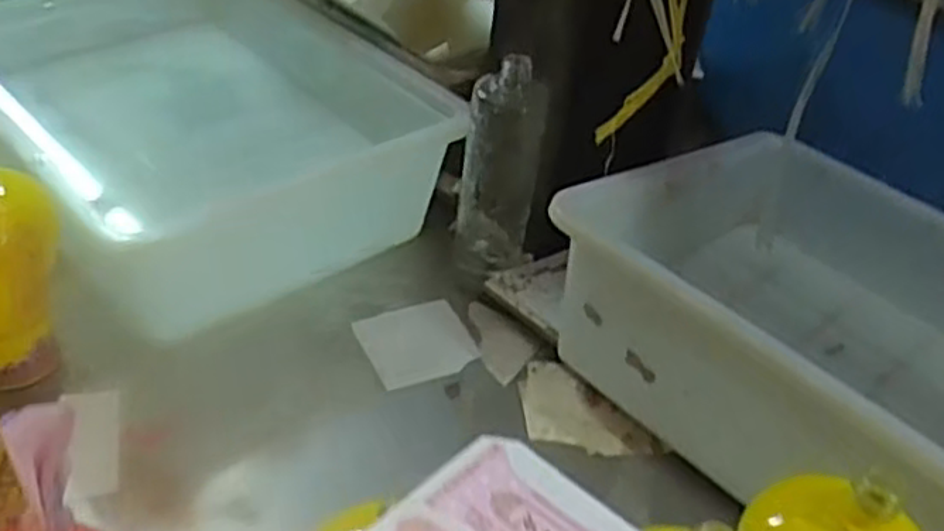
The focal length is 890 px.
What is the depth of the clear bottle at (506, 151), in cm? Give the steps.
Opposite edges: (516, 54), (485, 275)
Physical span ≈ 22.0 cm
Apparent span = √((516 − 485)² + (275 − 54)²) = 223 px
Distance = focal length × physical span ÷ apparent span = 890 × 22.0 ÷ 223 = 87.8 cm
